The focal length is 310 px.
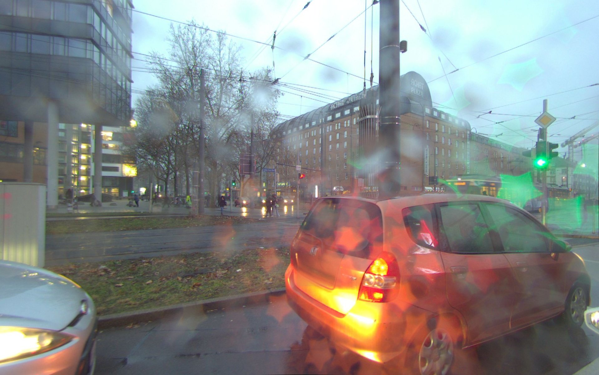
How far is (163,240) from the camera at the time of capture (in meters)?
10.0

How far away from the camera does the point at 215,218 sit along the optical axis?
702 inches

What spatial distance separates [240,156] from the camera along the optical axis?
38.4 m

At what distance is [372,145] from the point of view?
20.4 feet

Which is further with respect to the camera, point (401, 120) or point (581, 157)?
point (581, 157)

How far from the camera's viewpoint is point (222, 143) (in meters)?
38.6

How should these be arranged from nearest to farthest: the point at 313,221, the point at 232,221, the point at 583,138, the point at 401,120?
1. the point at 313,221
2. the point at 401,120
3. the point at 583,138
4. the point at 232,221

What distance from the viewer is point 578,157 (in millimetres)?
9823

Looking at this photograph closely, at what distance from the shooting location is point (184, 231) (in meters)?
12.3

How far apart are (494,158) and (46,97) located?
3659 cm

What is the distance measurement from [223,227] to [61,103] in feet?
93.8

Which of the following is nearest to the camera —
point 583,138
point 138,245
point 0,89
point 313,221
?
point 313,221

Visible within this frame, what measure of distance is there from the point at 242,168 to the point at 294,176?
1858cm

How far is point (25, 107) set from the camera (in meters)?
32.6

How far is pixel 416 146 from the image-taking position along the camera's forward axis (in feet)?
226

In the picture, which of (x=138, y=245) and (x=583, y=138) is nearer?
(x=138, y=245)

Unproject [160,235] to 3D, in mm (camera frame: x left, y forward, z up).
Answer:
(4998, 10876, -1558)

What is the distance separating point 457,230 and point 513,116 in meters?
9.98

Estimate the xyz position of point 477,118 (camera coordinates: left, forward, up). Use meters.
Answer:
(-6.39, 11.17, 2.49)

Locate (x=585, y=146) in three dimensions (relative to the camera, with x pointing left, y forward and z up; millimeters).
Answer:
(-8965, 9698, 1313)

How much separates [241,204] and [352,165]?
109 ft

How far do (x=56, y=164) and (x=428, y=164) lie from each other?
68.6m

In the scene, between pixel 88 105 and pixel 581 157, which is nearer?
pixel 581 157
